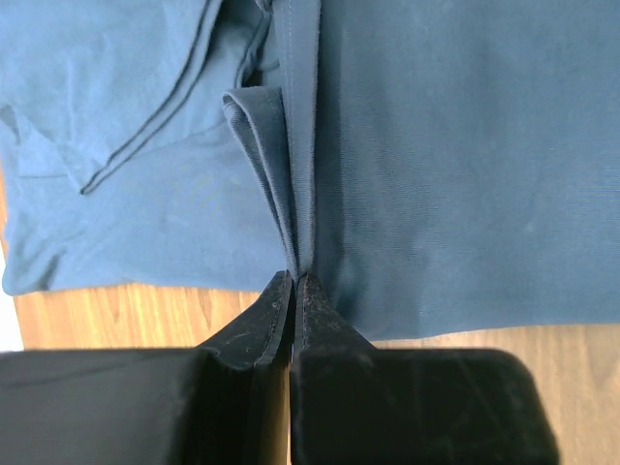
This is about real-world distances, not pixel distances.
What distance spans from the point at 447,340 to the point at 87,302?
0.908 feet

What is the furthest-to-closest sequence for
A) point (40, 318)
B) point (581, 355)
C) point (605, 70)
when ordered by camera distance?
point (40, 318) → point (581, 355) → point (605, 70)

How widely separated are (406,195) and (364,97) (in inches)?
1.76

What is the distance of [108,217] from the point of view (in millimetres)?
259

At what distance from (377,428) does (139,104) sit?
240 mm

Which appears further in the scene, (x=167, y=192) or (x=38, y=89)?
(x=38, y=89)

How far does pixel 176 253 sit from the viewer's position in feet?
0.78

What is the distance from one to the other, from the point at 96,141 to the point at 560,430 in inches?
12.19

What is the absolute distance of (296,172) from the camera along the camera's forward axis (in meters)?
0.15

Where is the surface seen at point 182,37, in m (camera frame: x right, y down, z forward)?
(-0.066, -0.103, 0.192)

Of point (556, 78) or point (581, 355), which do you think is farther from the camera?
point (581, 355)

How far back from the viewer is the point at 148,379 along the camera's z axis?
0.03 metres

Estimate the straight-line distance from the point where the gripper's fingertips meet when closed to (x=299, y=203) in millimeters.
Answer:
30

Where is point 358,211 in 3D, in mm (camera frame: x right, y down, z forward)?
(20, -12, 166)

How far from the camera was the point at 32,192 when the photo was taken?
0.29 metres

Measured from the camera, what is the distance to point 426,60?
15.2 cm

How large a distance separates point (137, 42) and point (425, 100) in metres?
0.17

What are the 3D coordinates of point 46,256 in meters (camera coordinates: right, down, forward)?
(-0.210, 0.014, 0.295)

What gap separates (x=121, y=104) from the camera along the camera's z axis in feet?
0.76

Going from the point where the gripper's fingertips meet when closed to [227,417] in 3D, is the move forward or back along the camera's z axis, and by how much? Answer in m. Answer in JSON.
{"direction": "back", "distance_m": 0.104}

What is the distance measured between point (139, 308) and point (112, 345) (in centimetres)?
5.2

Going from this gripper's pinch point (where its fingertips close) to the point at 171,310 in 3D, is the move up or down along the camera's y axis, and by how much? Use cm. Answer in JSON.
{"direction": "down", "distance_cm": 3.5}

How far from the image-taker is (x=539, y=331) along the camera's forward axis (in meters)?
0.17

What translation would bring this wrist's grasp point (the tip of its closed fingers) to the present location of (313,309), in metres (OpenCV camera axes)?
(0.006, 0.003, -0.049)

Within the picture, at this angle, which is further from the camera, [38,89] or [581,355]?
[38,89]

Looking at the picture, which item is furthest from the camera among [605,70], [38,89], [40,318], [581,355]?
[40,318]

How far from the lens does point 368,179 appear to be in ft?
0.54
